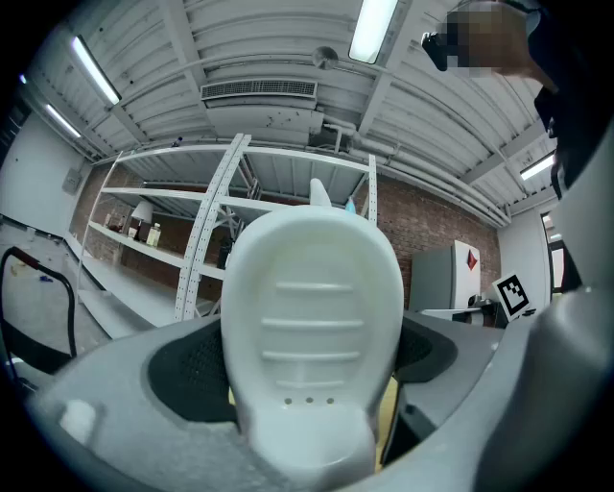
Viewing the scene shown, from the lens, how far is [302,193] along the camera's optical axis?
1384 mm

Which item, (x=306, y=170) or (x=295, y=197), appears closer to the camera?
(x=306, y=170)

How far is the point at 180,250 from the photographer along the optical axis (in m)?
1.315

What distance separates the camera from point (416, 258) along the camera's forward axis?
1.456 m

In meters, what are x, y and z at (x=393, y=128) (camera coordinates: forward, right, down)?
(1.323, 1.033, -1.379)

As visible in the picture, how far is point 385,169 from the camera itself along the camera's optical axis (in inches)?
65.20

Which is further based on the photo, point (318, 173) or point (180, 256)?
point (180, 256)

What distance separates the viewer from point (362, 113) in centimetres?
125.6

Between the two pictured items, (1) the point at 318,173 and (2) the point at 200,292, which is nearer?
(1) the point at 318,173

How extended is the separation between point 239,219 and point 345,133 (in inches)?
55.33

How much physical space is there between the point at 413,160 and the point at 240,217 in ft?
6.266

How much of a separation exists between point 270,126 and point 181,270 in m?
1.602

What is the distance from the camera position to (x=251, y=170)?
1.213 m

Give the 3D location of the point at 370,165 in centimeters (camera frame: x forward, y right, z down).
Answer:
(90.5, 44.1, -54.0)

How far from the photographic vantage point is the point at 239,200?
2.520 feet

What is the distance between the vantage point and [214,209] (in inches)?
29.53

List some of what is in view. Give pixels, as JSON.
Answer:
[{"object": "white oval plastic soap dish", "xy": [312, 327]}]

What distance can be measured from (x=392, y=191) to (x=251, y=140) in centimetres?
191.1
